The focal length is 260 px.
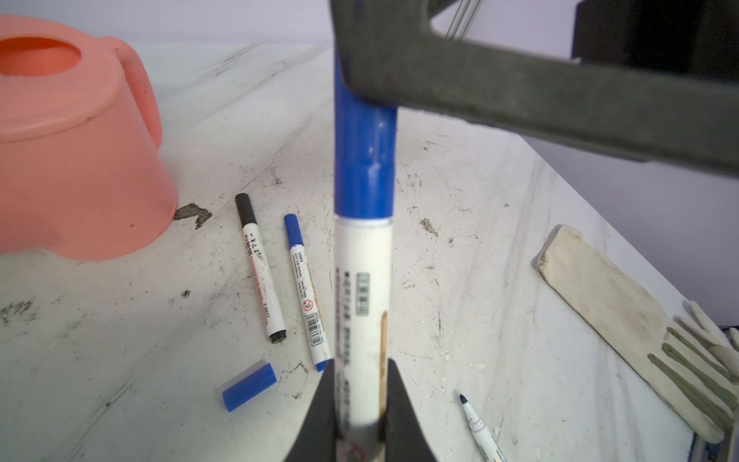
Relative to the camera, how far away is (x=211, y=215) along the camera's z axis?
9.85 inches

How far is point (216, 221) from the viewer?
0.816 feet

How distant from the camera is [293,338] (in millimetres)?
217

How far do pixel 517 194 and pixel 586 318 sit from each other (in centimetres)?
18.4

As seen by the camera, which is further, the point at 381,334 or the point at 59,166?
the point at 59,166

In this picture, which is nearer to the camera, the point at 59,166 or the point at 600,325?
the point at 59,166

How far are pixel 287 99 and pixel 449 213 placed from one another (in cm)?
27.0

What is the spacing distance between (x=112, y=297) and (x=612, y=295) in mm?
542

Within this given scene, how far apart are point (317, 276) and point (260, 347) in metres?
0.073

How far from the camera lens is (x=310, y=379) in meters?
0.206

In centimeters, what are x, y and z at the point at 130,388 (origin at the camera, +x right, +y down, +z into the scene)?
(-15.5, 10.0, 17.3)

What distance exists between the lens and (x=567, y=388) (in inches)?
10.42

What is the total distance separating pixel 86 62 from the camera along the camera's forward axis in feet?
0.488

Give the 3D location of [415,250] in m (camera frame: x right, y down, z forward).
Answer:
(0.061, 0.025, 0.299)

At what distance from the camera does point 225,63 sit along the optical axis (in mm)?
371

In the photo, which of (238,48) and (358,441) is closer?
(358,441)

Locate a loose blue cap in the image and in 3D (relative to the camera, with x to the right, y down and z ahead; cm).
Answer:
(248, 386), at (-8.0, 10.4, 18.2)

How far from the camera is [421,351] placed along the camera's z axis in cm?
24.1

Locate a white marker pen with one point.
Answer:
(362, 280)
